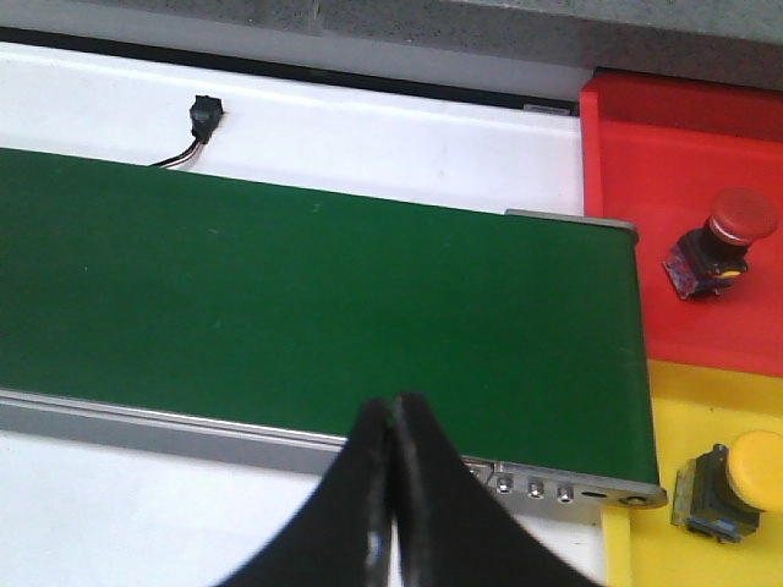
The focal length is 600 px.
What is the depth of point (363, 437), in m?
0.096
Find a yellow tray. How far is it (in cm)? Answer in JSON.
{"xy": [705, 406], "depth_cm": 35.8}
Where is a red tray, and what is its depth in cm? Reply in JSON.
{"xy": [667, 143], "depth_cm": 48.2}
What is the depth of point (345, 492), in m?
0.081
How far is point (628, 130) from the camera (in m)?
0.487
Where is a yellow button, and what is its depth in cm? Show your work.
Location: (756, 451)
Edge pixels: (755, 431), (755, 506)
Apparent span = 506 - 431 = 75 px
Real span ~ 3.4 cm
Distance = focal length * real span / apparent span = 600 * 3.4 / 75 = 27.2 cm
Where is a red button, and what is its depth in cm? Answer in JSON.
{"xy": [743, 219], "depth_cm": 34.6}
